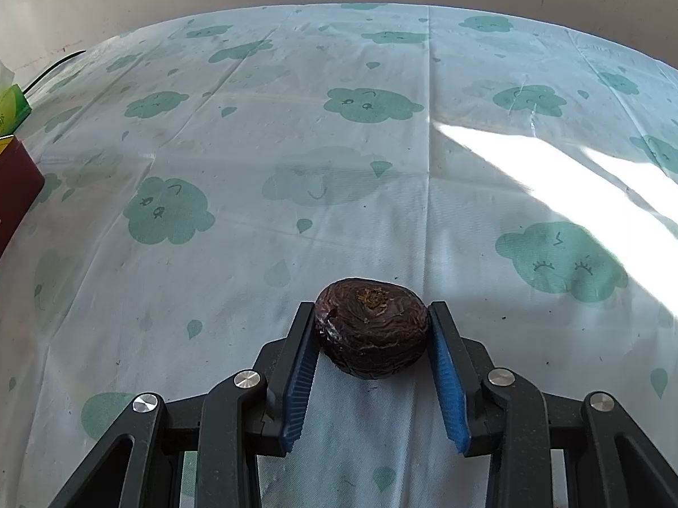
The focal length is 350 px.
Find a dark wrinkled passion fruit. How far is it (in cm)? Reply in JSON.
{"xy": [370, 335], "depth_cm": 9.9}
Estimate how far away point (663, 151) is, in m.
0.200
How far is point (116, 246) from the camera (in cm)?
15.0
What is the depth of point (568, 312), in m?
0.126
